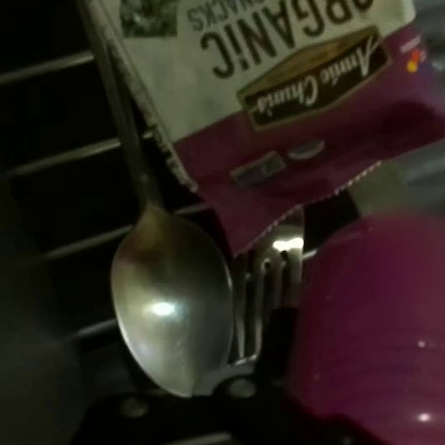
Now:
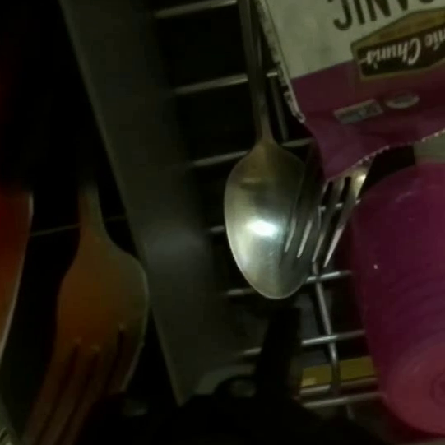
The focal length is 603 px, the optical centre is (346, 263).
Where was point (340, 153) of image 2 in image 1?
[245, 221]
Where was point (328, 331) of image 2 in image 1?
hidden
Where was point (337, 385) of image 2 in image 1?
out of view
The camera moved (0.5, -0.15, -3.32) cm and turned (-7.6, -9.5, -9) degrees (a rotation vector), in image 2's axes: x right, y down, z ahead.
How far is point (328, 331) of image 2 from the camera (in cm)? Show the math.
Same point in image 1: hidden, so can't triangulate
Depth ≈ 28.6 cm
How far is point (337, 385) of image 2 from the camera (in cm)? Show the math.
Same point in image 1: out of view, so can't triangulate
Depth ≈ 27.8 cm
